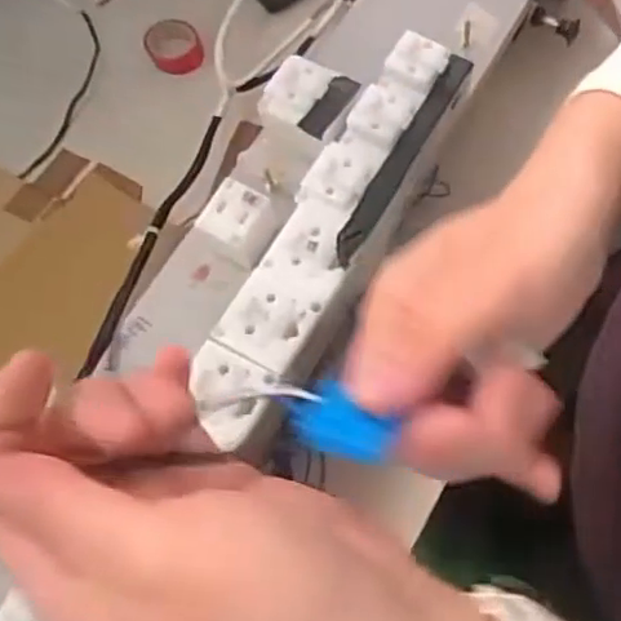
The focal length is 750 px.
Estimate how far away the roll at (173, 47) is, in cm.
60.8
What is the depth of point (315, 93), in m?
0.45
